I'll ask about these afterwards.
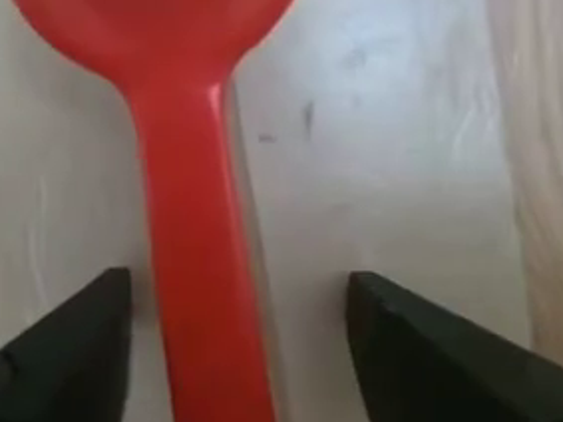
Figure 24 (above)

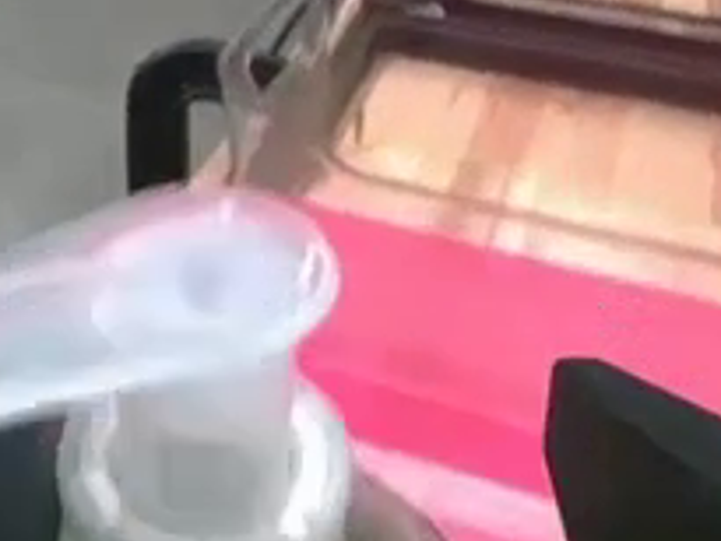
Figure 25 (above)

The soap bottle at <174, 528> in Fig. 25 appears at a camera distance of 3.6 inches.
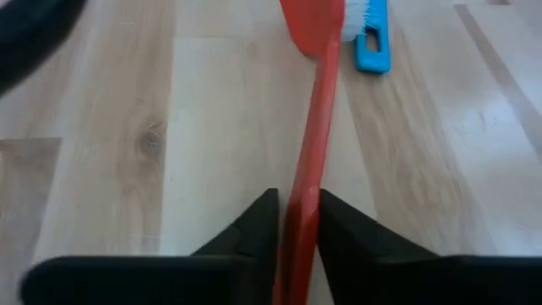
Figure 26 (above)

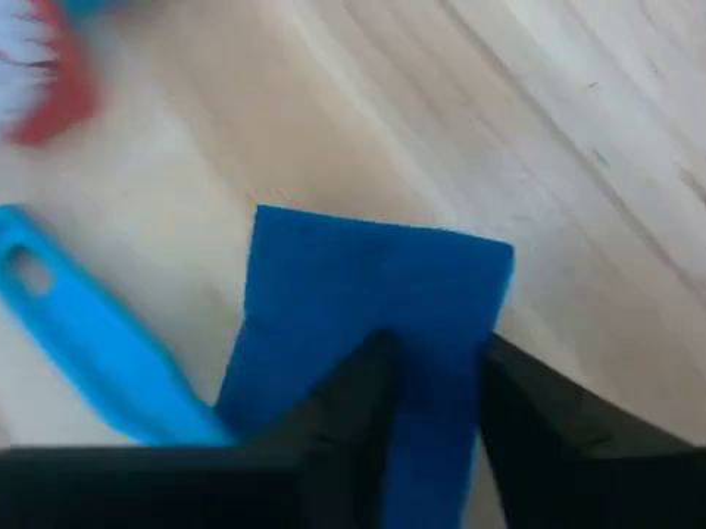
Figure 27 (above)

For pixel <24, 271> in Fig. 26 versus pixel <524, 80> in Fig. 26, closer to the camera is pixel <24, 271> in Fig. 26.
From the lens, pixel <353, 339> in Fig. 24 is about 4.2 inches away.
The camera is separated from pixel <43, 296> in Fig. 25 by 3.2 inches.
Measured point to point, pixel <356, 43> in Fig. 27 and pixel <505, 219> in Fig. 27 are 2.6 inches apart.
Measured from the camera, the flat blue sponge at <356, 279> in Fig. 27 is 4.1 inches away.
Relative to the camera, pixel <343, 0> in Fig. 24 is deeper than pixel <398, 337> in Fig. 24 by 0.9 inches.
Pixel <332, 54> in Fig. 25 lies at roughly 22.7 inches from the camera.
